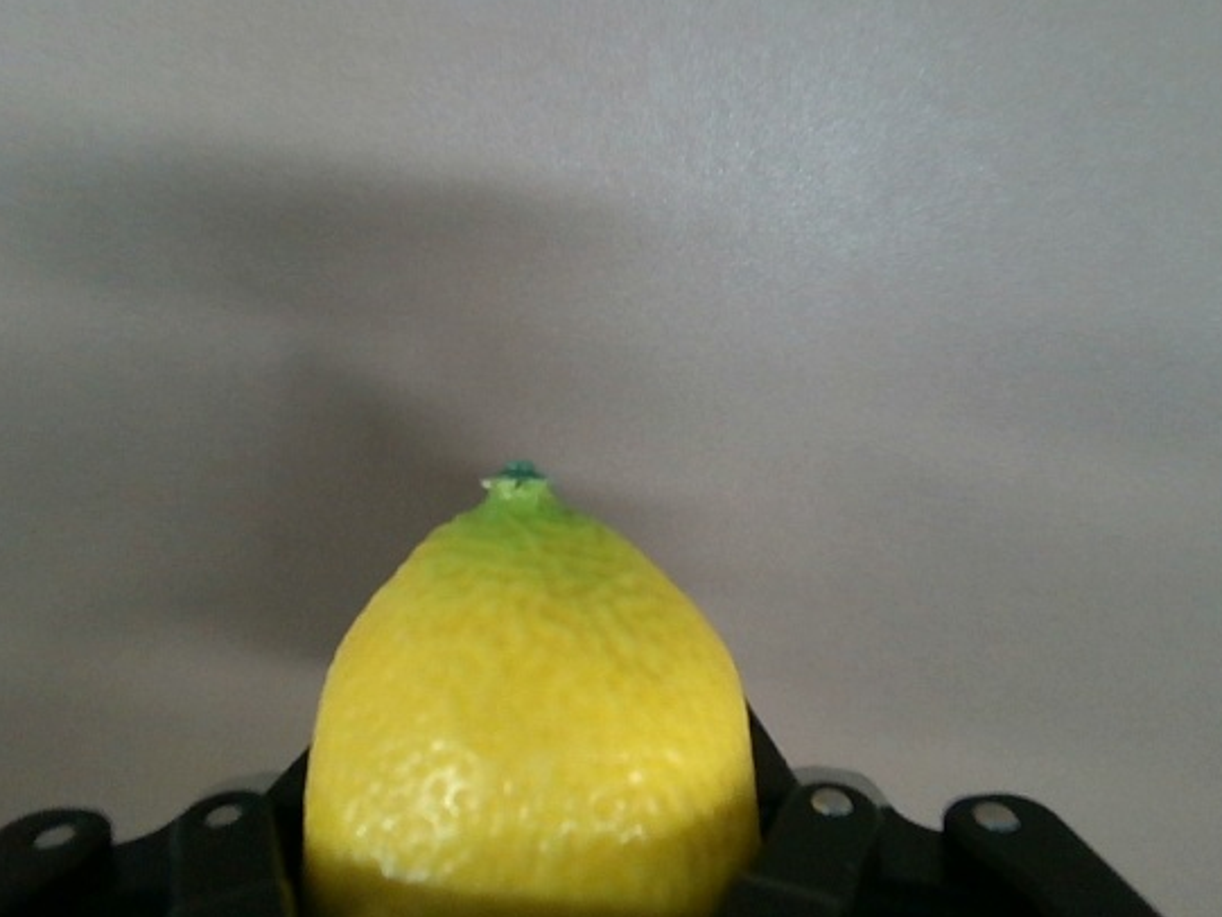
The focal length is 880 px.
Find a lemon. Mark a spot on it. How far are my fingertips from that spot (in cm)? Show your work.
Where the fingertips would meet: pixel (553, 710), depth ≈ 16.4 cm
Lemon: pixel (531, 748), depth ≈ 10.0 cm
Forward = object depth − fingertip depth = 10.0 − 16.4 = -6.4 cm
Right of the fingertips ≈ 0.2 cm
Down from the fingertips ≈ -1.9 cm
Straight-line distance = √(forward² + right² + down²) = √((-6.4)² + 0.2² + (-1.9)²) = 6.7 cm
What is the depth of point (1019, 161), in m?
0.222
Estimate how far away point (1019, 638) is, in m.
0.253
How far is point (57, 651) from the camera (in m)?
0.241
